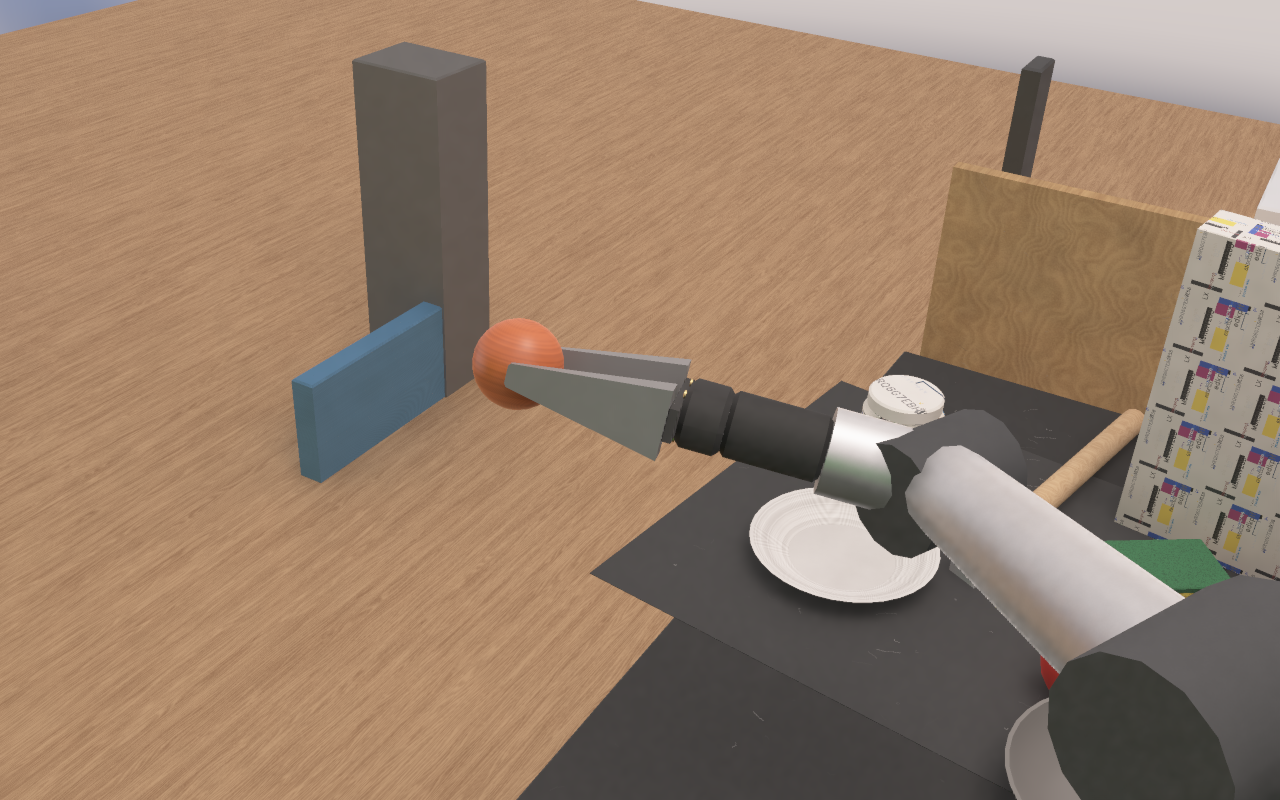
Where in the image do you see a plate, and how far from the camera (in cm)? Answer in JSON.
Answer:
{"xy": [833, 551], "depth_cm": 114.5}

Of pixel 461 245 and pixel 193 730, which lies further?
pixel 461 245

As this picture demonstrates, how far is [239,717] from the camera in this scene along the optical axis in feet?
6.902

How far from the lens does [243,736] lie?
206.9 centimetres

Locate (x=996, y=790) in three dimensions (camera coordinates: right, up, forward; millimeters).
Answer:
(250, -273, 924)

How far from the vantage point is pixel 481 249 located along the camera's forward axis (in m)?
2.916

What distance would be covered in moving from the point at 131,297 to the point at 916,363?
2.460 metres

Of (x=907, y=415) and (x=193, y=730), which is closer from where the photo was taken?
(x=907, y=415)

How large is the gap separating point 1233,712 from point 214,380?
111.60 inches

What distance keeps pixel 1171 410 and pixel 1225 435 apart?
48mm

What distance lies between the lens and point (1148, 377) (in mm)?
1463

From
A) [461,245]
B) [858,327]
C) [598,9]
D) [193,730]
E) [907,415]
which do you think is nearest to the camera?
[907,415]

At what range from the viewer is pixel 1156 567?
110.4cm

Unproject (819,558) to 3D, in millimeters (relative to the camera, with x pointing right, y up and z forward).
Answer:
(154, -136, 1136)

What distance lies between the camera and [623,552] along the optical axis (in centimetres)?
113.7

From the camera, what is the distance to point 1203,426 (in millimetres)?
1120

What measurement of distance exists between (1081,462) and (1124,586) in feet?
2.571

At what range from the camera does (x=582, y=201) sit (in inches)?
157.36
